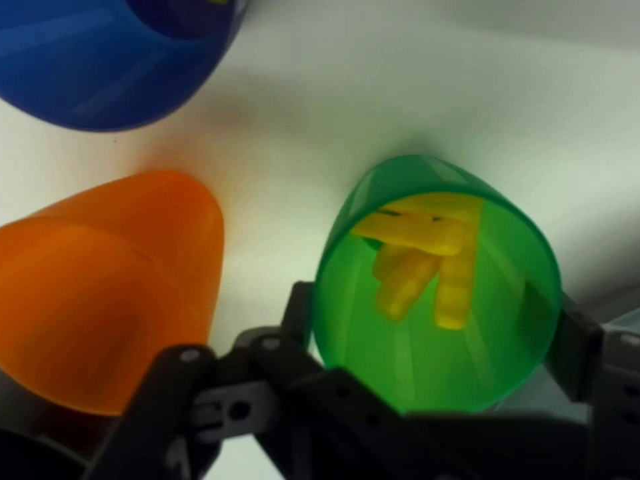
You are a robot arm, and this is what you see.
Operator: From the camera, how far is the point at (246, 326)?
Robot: About 248 millimetres.
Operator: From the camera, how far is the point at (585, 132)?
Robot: About 186 millimetres.
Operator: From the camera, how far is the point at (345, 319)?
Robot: About 173 millimetres.
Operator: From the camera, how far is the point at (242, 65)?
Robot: About 186 millimetres.
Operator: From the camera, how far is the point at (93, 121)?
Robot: About 129 millimetres.
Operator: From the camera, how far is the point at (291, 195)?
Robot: About 210 millimetres.
